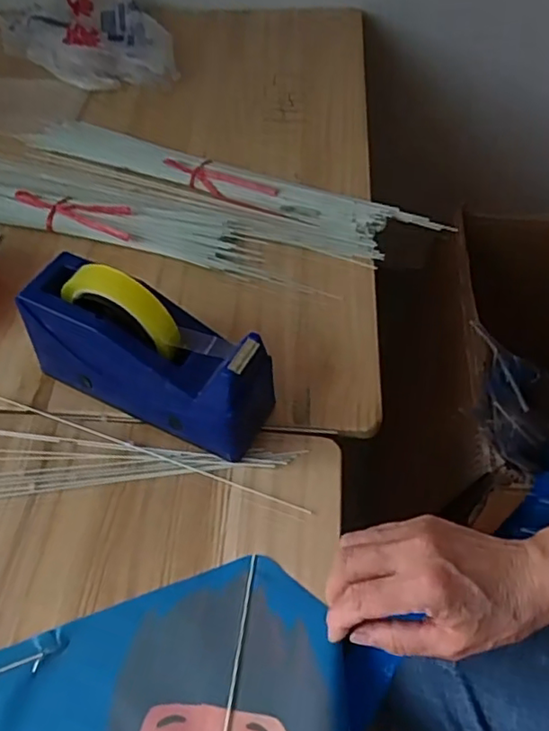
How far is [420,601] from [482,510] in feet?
1.081

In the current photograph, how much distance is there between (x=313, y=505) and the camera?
1.544 feet

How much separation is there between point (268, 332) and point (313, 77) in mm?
455

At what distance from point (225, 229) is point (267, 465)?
28.3 cm

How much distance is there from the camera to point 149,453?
49.5cm

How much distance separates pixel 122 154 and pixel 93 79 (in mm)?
199

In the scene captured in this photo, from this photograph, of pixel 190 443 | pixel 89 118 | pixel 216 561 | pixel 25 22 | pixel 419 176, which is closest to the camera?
pixel 216 561

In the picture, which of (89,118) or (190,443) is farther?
(89,118)

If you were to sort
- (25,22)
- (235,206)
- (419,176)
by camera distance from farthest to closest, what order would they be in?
1. (419,176)
2. (25,22)
3. (235,206)

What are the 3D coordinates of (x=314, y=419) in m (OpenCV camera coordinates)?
(0.033, 0.047, 0.521)

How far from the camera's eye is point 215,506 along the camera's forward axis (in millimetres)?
468

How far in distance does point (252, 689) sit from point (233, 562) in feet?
0.288

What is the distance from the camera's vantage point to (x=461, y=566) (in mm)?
338

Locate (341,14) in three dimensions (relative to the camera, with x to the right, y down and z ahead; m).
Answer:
(0.098, -0.525, 0.984)

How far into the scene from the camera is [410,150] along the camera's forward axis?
112.4 centimetres

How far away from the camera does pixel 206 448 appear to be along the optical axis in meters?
0.492

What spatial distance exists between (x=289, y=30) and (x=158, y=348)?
638 millimetres

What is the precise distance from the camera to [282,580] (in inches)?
17.04

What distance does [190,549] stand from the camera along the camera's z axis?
1.464ft

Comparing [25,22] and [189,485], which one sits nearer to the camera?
[189,485]

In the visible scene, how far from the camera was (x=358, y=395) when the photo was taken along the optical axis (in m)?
0.524

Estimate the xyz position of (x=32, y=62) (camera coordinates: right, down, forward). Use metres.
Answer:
(-0.350, -0.435, 0.898)

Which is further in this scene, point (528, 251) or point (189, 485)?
point (528, 251)
